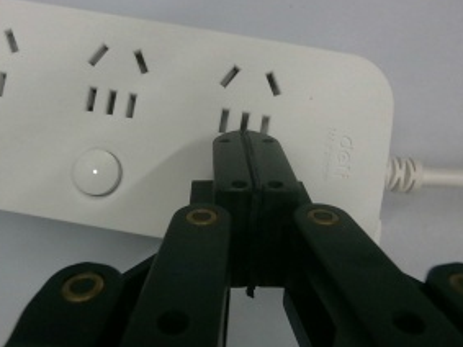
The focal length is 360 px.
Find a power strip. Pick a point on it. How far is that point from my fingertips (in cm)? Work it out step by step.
Where the fingertips would meet: pixel (233, 163), depth ≈ 10.8 cm
Power strip: pixel (53, 108), depth ≈ 11.2 cm
Ahead = object depth − fingertip depth = 11.2 − 10.8 = 0.4 cm
Right of the fingertips ≈ -5.7 cm
Down from the fingertips ≈ -1.7 cm
Distance = √(ahead² + right² + down²) = √(0.4² + (-5.7)² + (-1.7)²) = 6.0 cm
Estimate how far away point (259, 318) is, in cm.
13.8
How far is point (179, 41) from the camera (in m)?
0.114
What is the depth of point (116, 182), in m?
0.110
